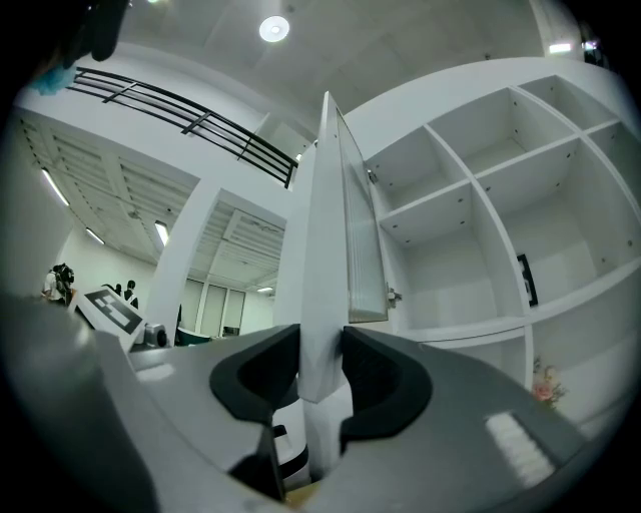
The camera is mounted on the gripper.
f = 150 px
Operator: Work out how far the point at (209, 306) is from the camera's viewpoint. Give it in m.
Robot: About 4.76 meters.
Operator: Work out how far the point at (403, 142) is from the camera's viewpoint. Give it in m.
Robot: About 0.45 meters.
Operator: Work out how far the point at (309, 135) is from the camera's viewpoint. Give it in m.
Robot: About 2.84 meters.
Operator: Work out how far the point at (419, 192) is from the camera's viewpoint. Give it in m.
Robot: About 0.57 meters.
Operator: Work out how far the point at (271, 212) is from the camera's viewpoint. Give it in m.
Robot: About 1.53 meters.
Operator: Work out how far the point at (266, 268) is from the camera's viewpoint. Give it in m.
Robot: About 3.57 meters.
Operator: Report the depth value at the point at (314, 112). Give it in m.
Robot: About 2.66 meters.
